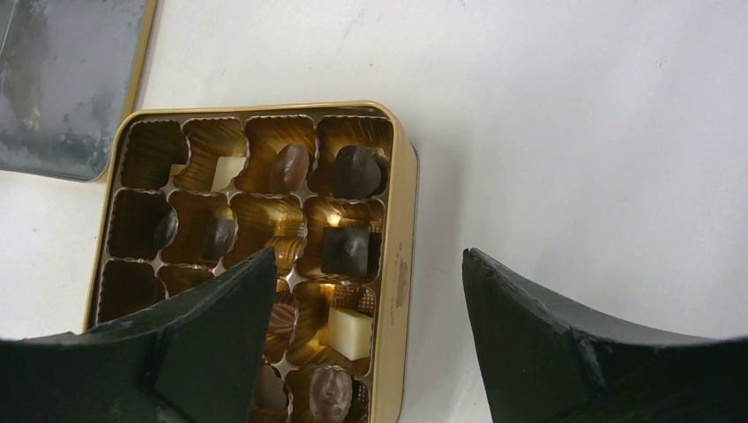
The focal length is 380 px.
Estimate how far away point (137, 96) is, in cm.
30.9
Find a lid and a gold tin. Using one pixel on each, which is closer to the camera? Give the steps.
Lid: at (71, 48), depth ≈ 33.7 cm
Gold tin: at (172, 141), depth ≈ 23.8 cm
Comparison: 23.8 < 33.7
Answer: gold tin
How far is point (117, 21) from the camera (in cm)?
32.5
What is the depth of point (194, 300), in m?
0.092
